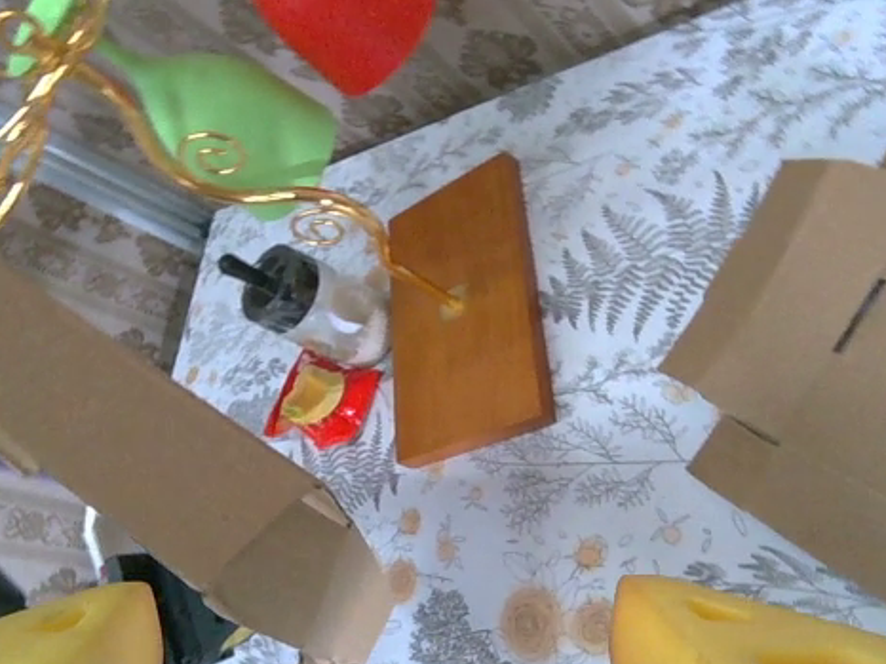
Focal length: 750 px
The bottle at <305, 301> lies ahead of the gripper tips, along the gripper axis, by 422 mm.
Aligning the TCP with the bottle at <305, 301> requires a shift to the left.
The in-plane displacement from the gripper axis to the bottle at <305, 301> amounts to 49 mm left and 135 mm down.
